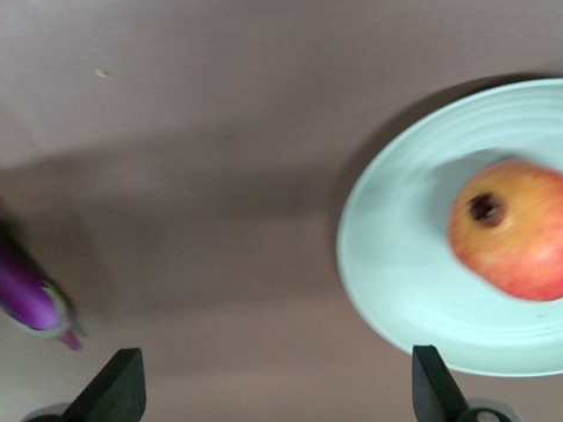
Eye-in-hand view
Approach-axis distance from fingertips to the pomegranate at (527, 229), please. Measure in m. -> 0.061 meters
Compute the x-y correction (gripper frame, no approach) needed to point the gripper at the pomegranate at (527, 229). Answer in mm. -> right 118 millimeters, up 33 millimeters
